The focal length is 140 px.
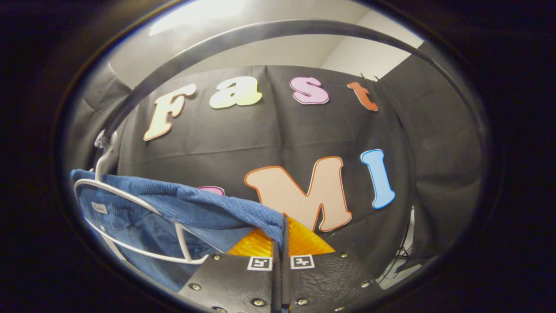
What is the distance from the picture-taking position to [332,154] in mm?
495

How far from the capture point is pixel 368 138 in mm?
558

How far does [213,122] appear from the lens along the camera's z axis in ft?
1.54

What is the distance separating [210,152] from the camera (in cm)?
42.5

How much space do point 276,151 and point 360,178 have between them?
0.35 meters

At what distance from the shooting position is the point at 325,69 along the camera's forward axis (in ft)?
2.36

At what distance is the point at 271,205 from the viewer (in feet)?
1.28

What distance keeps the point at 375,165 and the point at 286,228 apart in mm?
588

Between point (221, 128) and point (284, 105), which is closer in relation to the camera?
point (221, 128)

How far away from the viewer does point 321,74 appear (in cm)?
68.4

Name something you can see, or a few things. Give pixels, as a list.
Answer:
- rail (269,32)
- garment (182,208)

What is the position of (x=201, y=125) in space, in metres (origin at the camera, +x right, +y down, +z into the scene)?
(-0.294, -0.149, 0.459)

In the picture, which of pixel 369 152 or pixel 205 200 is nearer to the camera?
pixel 205 200

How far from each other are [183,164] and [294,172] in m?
0.38

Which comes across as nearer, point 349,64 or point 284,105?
point 284,105

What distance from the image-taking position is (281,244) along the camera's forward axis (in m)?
0.09

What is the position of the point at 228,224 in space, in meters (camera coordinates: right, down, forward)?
(-0.059, 0.086, 0.141)

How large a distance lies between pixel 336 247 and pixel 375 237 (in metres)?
0.21
